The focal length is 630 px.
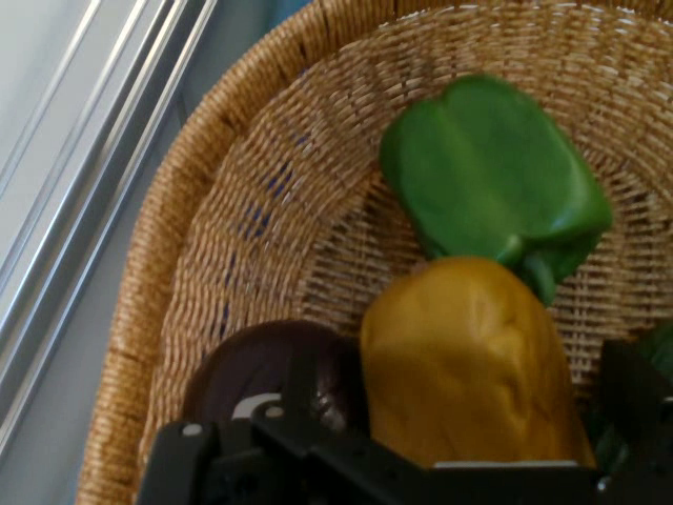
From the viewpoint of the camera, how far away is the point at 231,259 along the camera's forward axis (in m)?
0.28

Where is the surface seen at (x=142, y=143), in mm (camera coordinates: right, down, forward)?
(-124, -69, 406)

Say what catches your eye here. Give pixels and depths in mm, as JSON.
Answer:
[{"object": "green bell pepper", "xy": [493, 179], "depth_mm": 223}, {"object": "yellow-orange pepper", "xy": [462, 348], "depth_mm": 176}, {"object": "woven wicker basket", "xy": [158, 242], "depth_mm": 241}]

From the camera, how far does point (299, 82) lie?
0.27 meters

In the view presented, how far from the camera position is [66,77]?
397mm

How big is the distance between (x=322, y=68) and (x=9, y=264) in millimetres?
221

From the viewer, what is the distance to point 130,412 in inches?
9.00

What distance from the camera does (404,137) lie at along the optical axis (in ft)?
0.79

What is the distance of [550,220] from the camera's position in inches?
8.43

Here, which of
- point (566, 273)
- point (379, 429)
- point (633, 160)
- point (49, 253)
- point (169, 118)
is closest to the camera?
point (379, 429)

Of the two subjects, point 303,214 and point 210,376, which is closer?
point 210,376

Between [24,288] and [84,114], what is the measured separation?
0.11m

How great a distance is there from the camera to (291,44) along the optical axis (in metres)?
0.25

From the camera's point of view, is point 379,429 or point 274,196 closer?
point 379,429

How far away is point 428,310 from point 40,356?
0.29 meters

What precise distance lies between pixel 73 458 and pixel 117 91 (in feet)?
0.79

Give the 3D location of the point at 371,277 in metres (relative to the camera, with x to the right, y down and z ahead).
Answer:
(0.016, 0.012, 0.293)

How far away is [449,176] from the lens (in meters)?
0.23
